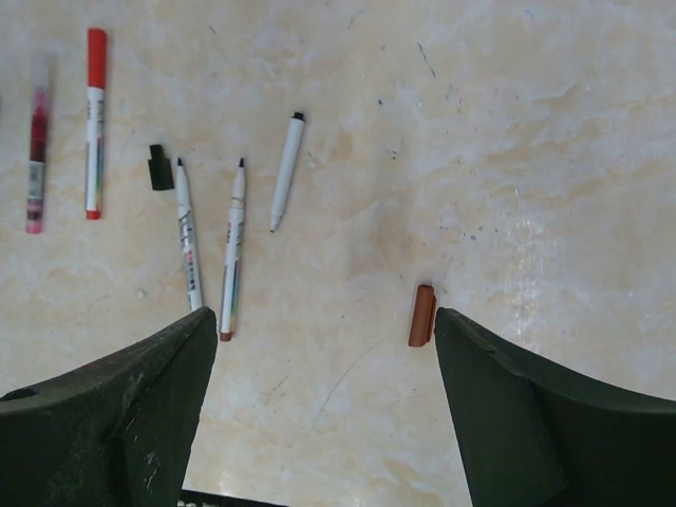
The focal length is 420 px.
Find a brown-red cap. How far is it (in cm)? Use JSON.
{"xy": [420, 315], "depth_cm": 27.9}
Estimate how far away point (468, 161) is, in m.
0.270
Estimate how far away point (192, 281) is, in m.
0.312
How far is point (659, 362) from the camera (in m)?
0.260
